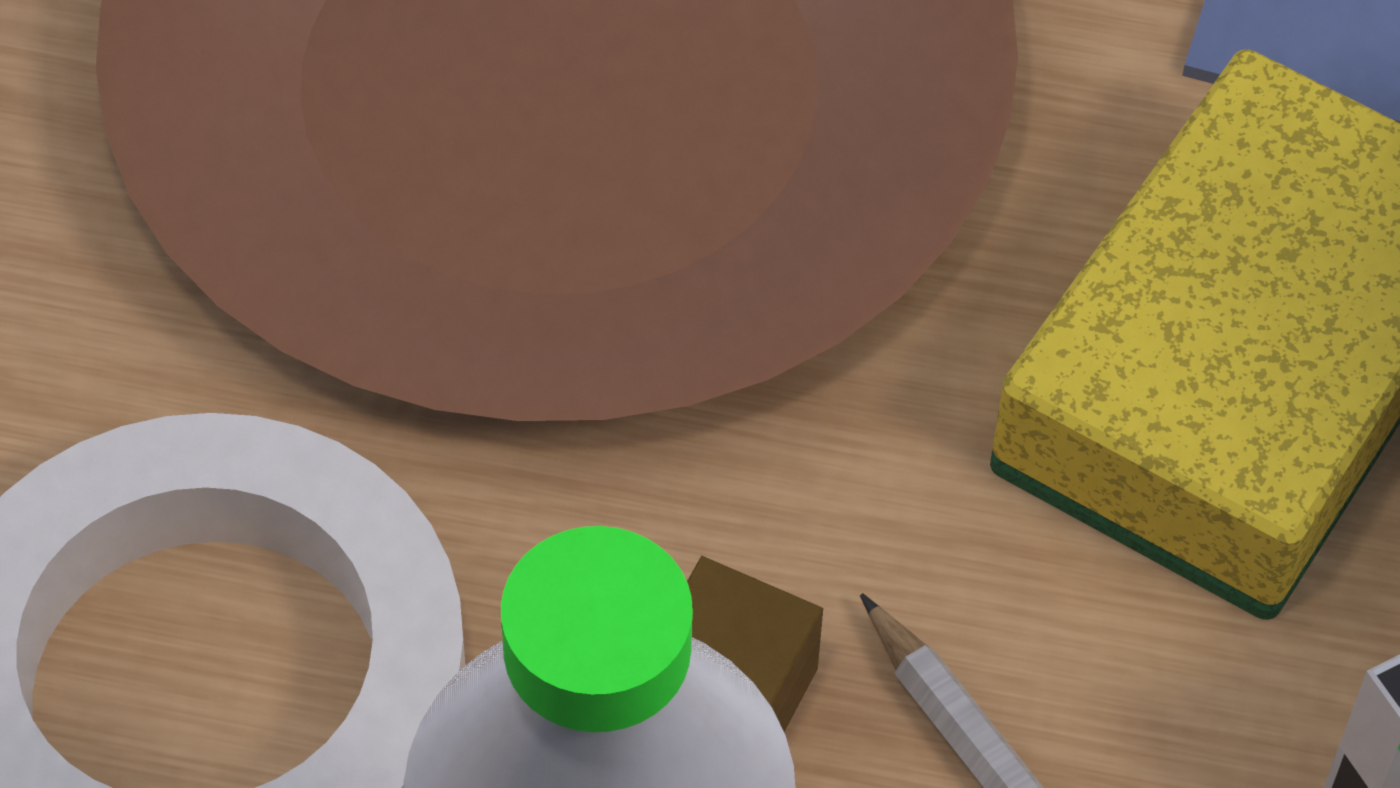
Distance, the surface at (925, 618) to the sponge near (1226, 343)? Answer in m. Answer in a sentence.
A string stretched from the surface at (925, 618) to the sponge near (1226, 343) would measure 0.091 m.
Which one is deeper in the image, the surface at (582, 673) or the surface at (452, 582)? Answer in a sentence.
Measured from the camera, the farther of the surface at (452, 582) and the surface at (582, 673) is the surface at (452, 582).
From the camera, how far is the surface at (1180, 242)? Answer in m. Answer in a sentence.
From the lens, the surface at (1180, 242) is about 0.816 m away.
